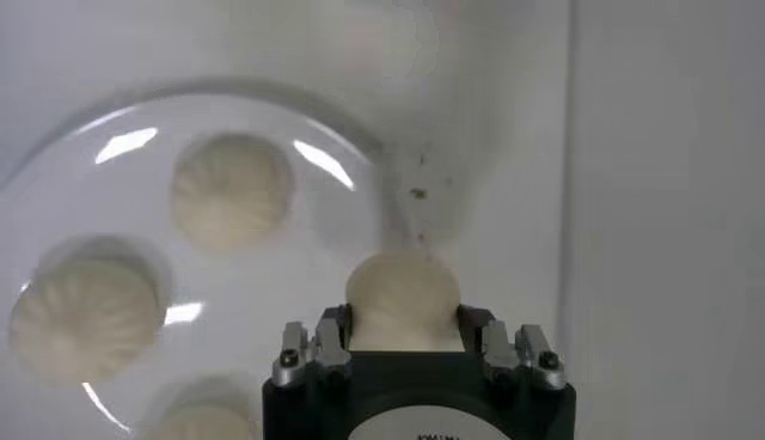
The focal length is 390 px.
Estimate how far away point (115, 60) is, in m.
0.315
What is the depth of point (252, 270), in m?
0.337
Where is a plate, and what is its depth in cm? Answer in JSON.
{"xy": [86, 196], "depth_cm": 29.2}
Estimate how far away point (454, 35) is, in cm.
40.0
